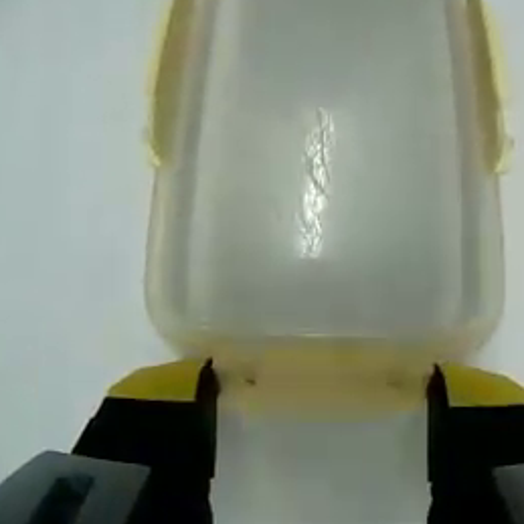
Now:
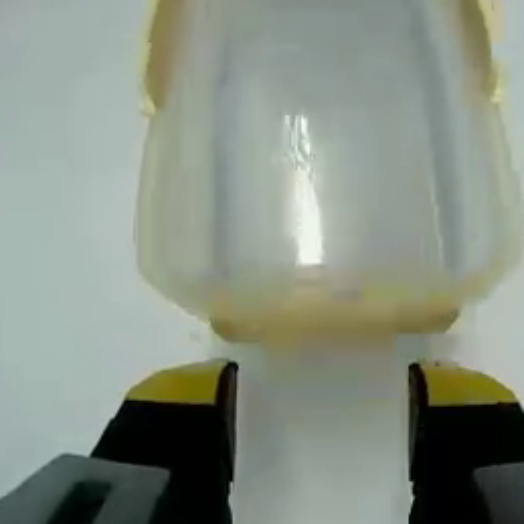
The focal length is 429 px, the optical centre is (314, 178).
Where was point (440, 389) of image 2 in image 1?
on the gripper
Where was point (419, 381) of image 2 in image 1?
on the gripper
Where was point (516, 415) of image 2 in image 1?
on the gripper
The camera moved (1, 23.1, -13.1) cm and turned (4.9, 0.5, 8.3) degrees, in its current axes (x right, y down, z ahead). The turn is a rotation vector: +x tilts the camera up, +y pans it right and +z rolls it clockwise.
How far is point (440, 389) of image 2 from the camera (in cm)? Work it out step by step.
In image 1: it moves with the camera, so can't triangulate
Estimated depth ≈ 9.1 cm
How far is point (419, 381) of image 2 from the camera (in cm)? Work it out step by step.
In image 1: it moves with the camera, so can't triangulate
Estimated depth ≈ 9.7 cm
